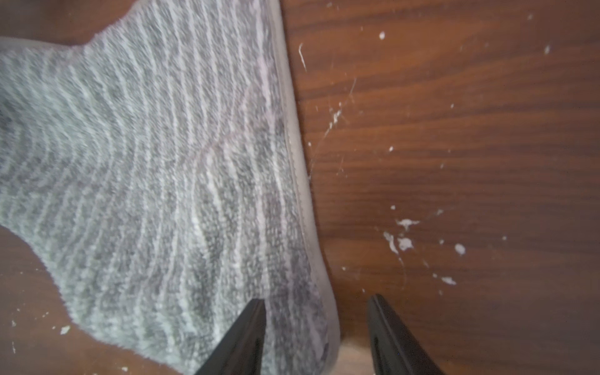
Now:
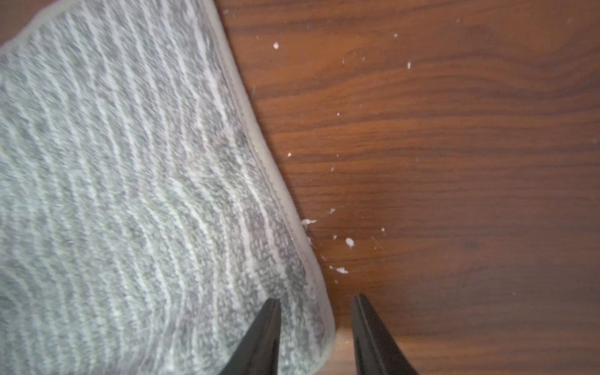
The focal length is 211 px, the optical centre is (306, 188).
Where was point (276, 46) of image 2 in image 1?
[381, 36]
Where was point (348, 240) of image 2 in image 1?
[457, 246]
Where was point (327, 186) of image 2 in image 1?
[435, 184]
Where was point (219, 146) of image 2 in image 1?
moved
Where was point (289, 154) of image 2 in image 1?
[391, 148]
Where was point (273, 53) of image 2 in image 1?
[378, 43]
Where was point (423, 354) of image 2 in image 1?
out of view
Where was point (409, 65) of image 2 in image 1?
[547, 49]
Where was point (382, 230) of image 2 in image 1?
[503, 237]
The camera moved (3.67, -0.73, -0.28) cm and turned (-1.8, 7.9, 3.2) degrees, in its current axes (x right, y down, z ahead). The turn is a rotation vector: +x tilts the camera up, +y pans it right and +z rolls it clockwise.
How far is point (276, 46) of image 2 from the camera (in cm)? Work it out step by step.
Same point in image 1: (381, 36)
Lens distortion: small, but non-square pixels can throw off triangulation
Depth by eye ≈ 11.6 cm
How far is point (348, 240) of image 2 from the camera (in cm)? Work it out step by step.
Same point in image 1: (457, 246)
Lens distortion: small
Without the rotation = (457, 246) rotated by (1.8, -7.9, -3.2) degrees = (418, 228)
Disparity in x = 418 − 348 = 70 px
Pixels from centre = 418 − 306 = 112 px
Depth = (focal length × move right − pixels from centre × move ahead) ÷ disparity = (211 × 3.67 − 112 × (-0.28)) ÷ 70 = (774.37 − (-31.36)) ÷ 70 = 805.73 ÷ 70 = 11.5 cm
